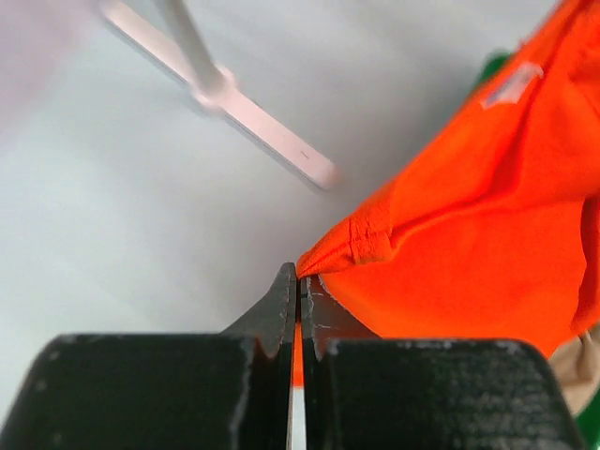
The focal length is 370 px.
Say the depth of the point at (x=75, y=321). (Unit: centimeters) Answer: 44cm
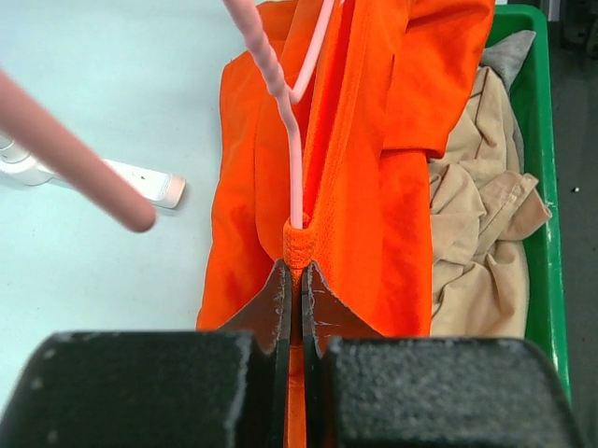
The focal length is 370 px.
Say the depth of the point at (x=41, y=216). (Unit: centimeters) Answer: 38cm
